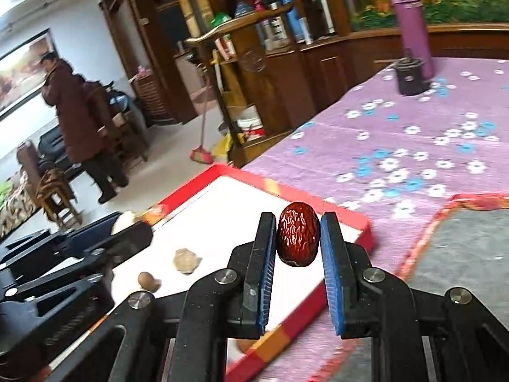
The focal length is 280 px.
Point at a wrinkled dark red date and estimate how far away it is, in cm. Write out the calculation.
Location: (298, 240)
Edge pixels: (298, 201), (298, 267)
Span in pixels = 267 - 201 = 66 px
Real span ≈ 2.8 cm
Depth = focal length · real span / span in pixels = 280 · 2.8 / 66 = 11.9 cm
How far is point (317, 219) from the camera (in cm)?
11.8
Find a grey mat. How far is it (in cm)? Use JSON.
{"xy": [498, 306], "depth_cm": 14.4}
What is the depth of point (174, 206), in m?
0.37
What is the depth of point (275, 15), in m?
1.06
